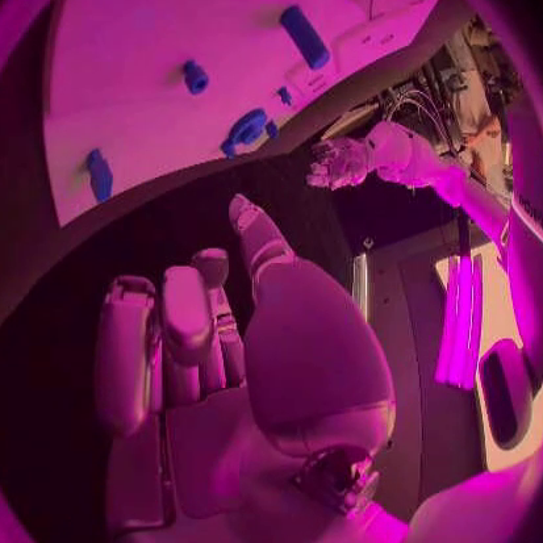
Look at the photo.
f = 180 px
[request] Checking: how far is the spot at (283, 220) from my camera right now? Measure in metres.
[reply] 1.20
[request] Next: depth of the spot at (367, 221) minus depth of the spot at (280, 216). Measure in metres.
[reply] 1.44
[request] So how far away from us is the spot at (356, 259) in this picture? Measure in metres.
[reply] 2.80
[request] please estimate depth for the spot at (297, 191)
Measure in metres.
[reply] 1.51
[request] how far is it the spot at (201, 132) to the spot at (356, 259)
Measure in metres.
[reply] 3.03
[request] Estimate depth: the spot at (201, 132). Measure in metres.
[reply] 0.18
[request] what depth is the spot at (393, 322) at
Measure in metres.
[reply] 1.69
